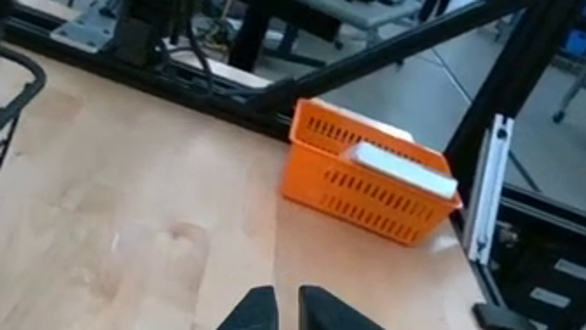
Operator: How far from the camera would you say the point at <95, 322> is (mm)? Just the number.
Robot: 288
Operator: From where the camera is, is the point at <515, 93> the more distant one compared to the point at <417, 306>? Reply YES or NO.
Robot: YES
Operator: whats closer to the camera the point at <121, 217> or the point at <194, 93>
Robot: point at <121, 217>
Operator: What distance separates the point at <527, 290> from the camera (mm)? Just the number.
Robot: 657
